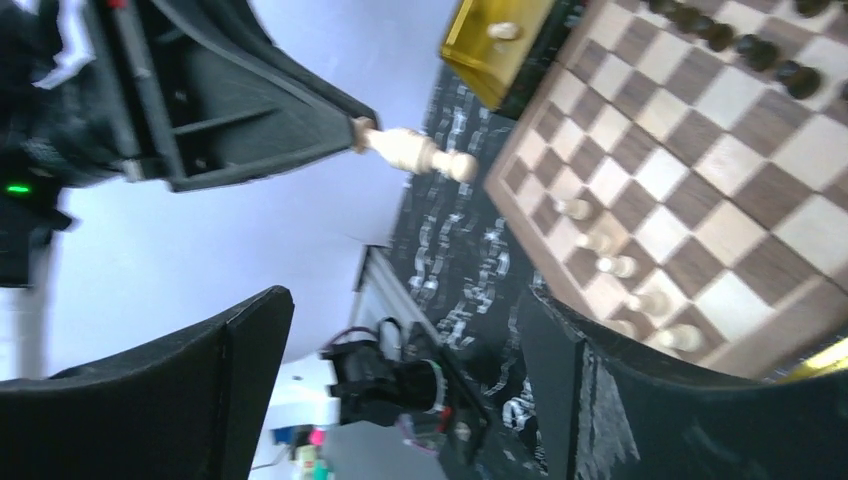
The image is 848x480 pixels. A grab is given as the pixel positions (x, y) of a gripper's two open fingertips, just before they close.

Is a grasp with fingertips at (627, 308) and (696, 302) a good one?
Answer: No

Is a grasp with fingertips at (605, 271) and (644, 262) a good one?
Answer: Yes

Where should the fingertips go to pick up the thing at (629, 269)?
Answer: [[611, 289], [635, 245]]

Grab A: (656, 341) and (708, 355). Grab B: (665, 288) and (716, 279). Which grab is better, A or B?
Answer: A

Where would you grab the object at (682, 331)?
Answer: [[675, 289], [689, 384]]

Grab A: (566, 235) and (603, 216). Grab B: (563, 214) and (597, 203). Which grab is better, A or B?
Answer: B

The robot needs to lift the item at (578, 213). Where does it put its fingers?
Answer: [[565, 217], [596, 204]]

